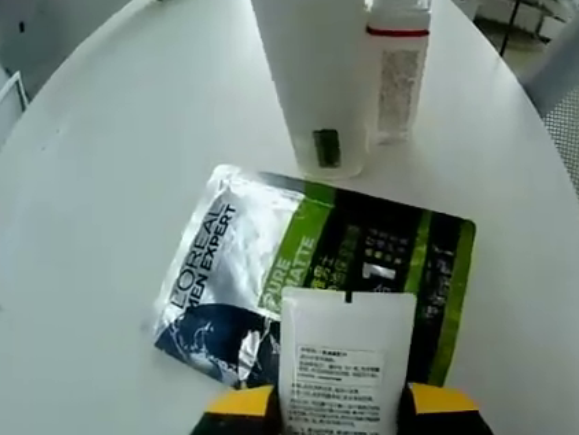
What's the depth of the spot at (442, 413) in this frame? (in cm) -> 6.5
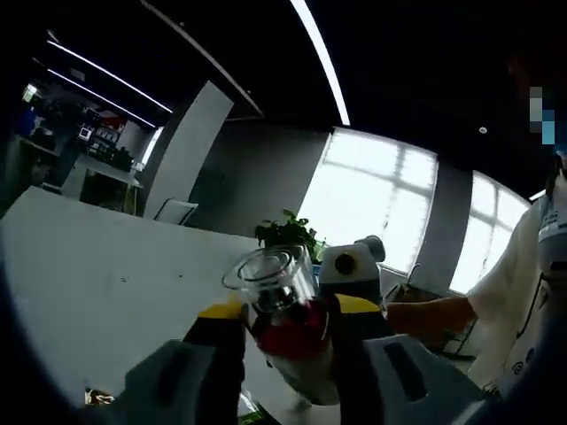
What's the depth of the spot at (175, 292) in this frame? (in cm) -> 39.8
